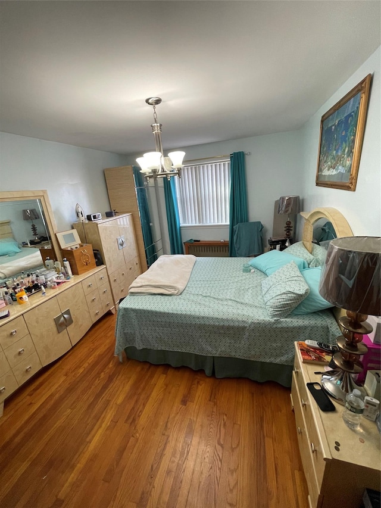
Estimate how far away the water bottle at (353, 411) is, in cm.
91.6
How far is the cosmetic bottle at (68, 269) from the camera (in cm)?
249.5
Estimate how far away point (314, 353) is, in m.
1.266
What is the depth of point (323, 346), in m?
1.312
